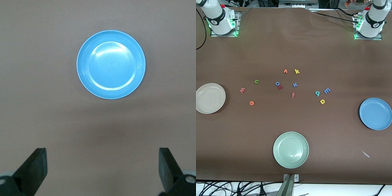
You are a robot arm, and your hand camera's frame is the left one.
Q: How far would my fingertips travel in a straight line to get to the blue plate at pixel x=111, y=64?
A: 0.411 m
